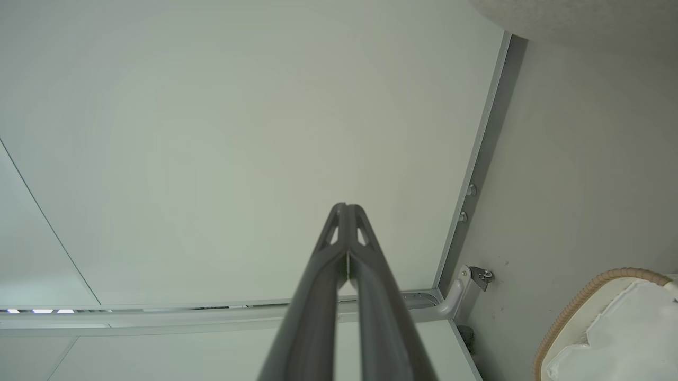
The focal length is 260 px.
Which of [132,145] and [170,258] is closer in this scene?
[132,145]

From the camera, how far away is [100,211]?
0.654 metres

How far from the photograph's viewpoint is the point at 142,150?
59.3cm

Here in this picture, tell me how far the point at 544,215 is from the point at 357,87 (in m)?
0.491

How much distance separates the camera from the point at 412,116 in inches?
24.42

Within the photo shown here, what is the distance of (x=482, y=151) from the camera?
0.757 meters

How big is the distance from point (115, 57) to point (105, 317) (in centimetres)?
76.2

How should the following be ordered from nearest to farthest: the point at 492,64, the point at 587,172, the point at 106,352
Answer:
the point at 587,172, the point at 492,64, the point at 106,352

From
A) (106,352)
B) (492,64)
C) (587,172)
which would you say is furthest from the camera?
(106,352)

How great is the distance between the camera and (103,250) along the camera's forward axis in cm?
71.2

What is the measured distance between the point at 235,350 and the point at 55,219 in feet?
1.953

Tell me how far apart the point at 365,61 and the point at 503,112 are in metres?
0.392

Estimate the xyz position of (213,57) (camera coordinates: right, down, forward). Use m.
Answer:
(-0.255, -0.270, 0.523)

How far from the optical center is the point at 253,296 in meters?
0.861

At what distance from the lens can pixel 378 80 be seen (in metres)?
0.575

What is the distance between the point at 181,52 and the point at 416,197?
64.9 cm

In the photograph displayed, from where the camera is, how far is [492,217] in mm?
719

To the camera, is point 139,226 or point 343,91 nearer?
point 343,91

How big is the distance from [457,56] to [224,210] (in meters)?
0.674

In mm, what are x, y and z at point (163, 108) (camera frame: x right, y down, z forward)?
(-382, -177, 557)

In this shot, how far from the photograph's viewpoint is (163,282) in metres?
0.793

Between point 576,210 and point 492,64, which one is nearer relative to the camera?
point 576,210

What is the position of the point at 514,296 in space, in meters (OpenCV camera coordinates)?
(0.438, 0.266, 0.637)
